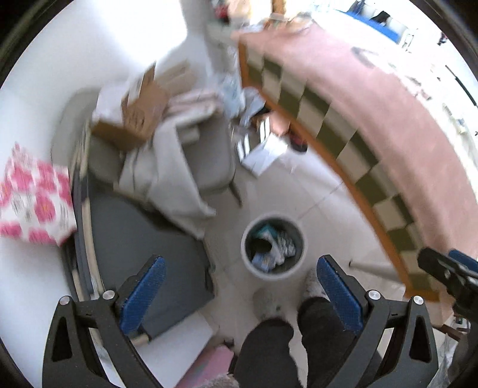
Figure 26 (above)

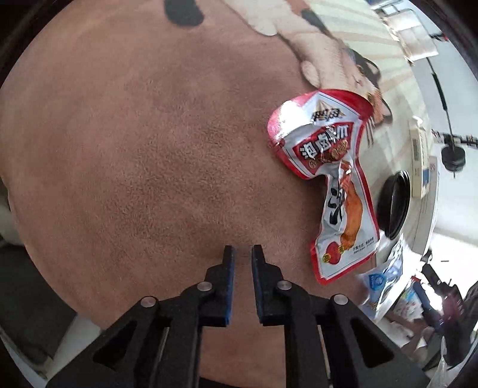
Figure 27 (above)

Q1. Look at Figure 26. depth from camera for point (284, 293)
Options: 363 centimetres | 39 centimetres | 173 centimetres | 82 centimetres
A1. 82 centimetres

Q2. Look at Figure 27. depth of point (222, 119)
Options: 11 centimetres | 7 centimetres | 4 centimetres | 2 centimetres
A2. 11 centimetres

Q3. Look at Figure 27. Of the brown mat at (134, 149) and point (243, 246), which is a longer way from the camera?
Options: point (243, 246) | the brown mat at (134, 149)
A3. point (243, 246)

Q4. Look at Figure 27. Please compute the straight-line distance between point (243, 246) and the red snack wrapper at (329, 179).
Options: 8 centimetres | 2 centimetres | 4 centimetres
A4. 8 centimetres

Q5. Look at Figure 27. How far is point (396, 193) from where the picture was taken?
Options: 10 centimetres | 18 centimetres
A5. 18 centimetres

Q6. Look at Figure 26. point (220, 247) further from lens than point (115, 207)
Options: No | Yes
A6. Yes

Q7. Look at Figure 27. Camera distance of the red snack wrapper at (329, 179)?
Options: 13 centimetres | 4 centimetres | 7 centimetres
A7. 13 centimetres

